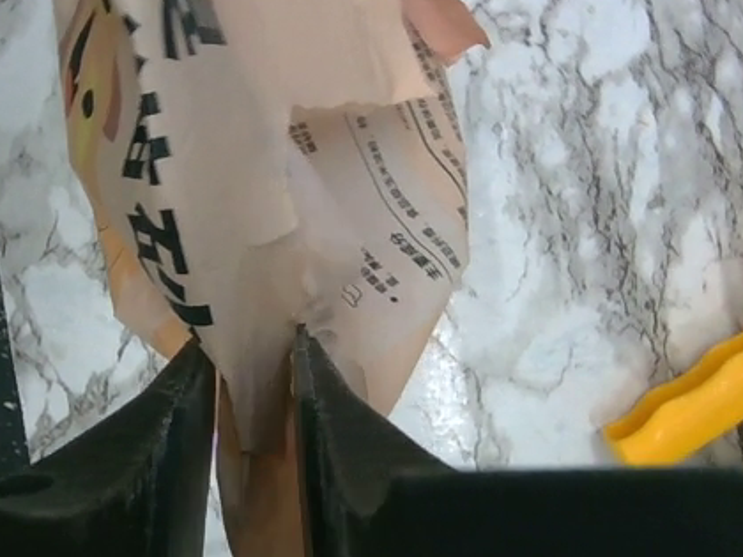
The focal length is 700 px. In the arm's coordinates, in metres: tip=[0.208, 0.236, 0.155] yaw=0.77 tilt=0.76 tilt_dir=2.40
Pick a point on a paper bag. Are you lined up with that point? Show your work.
Paper bag: at (232, 237)
Where the gripper would land, going straight down: (254, 351)
Offset right in the image ≈ -0.002 m
Offset up in the image ≈ 0.025 m
Image right, in the arm's axes = (cos(yaw), sin(yaw)) = (cos(0.77), sin(0.77)) = (0.718, 0.696)
Image up, in the arm's axes = (-sin(yaw), cos(yaw)) = (-0.696, 0.718)
Move = offset right * image right + offset up * image up = -0.002 * (0.718, 0.696) + 0.025 * (-0.696, 0.718) = (-0.019, 0.017) m
New position = tip + move = (0.208, 0.236) + (-0.019, 0.017) = (0.189, 0.253) m
Length of the move = sqrt((-0.019)^2 + 0.017^2) = 0.025 m
Lined up (within 0.02 m)? 0.025 >= 0.02, so no
